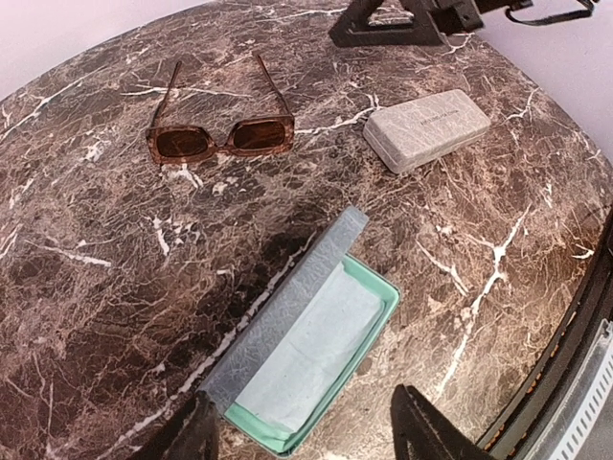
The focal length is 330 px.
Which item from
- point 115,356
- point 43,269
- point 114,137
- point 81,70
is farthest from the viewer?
point 81,70

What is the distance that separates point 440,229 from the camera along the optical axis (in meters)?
0.305

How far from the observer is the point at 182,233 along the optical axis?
0.914ft

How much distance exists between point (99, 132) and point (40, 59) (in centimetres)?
25.3

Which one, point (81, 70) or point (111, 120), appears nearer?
point (111, 120)

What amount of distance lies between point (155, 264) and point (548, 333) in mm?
393

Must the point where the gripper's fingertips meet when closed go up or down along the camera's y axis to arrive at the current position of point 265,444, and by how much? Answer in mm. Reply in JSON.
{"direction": "down", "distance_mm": 97}

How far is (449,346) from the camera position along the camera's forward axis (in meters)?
0.254

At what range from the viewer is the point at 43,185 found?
28.5cm

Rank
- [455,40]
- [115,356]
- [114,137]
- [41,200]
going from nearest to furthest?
[115,356] < [41,200] < [114,137] < [455,40]

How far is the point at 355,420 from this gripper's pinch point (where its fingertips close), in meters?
0.165

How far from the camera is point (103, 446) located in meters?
0.191

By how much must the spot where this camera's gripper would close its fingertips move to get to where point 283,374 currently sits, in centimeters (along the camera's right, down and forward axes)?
(-1.4, 5.3, 13.9)

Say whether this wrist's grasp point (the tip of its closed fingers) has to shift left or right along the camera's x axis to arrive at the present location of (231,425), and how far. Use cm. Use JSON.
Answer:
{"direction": "left", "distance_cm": 5.2}

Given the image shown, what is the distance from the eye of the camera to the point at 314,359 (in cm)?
23.8

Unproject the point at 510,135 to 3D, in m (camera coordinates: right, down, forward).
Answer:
(0.302, -0.136, 0.387)

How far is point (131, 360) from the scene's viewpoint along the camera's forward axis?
0.741ft

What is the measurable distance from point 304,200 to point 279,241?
0.047 metres

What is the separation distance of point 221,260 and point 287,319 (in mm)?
117

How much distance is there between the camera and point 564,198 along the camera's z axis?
0.349 metres

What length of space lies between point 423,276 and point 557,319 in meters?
0.178

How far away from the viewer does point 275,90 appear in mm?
369

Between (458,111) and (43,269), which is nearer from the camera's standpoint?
(43,269)

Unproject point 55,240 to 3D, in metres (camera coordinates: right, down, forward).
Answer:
(-0.238, 0.008, 0.261)

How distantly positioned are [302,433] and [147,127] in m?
0.335

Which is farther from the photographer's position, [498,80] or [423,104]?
[498,80]

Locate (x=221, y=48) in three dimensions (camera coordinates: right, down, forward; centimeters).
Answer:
(-10.7, -25.5, 40.3)
